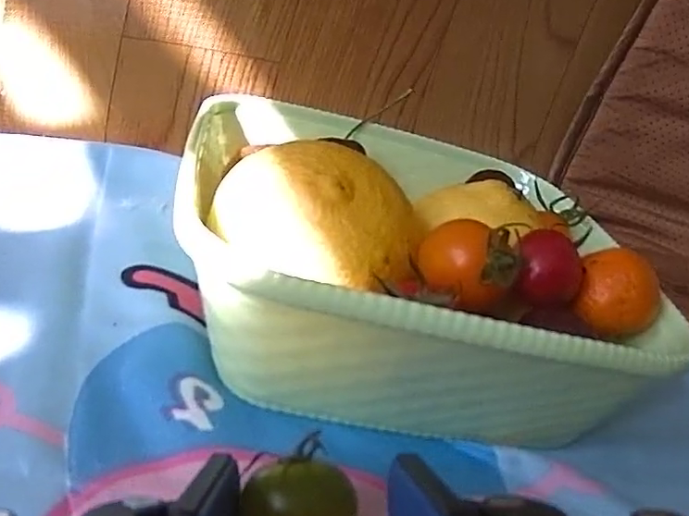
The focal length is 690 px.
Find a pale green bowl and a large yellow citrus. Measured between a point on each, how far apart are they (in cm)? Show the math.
Pale green bowl: at (431, 379), depth ≈ 19.1 cm
Large yellow citrus: at (310, 227), depth ≈ 19.6 cm
Offset in the image plane ≈ 5.5 cm
Depth offset = 19.6 − 19.1 = 0.5 cm
Total distance = √(offset in the image plane² + depth offset²) = √(5.5² + 0.5²) = 5.5 cm
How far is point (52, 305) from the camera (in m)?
0.214
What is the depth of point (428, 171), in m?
0.326
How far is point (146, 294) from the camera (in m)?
0.231
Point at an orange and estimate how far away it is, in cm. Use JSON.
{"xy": [616, 291], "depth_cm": 21.8}
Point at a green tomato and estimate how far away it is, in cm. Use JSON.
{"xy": [299, 510], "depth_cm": 15.1}
